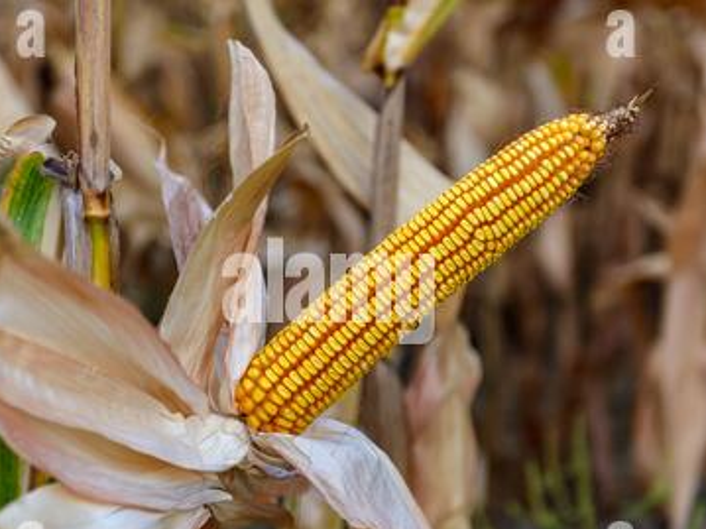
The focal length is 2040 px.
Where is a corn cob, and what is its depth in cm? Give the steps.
Position in the image: (427, 250)
Opposite edges: (242, 415), (644, 97)
Size in the image = sqrt((644 - 242)**2 + (415 - 97)**2) = 513 px
True size ~ 20.1 cm
Depth = focal length * true size / size in the image = 2040 * 20.1 / 513 = 79.9 cm
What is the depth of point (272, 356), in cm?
81.7
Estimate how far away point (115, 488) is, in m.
0.82
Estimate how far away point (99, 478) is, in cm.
81.2
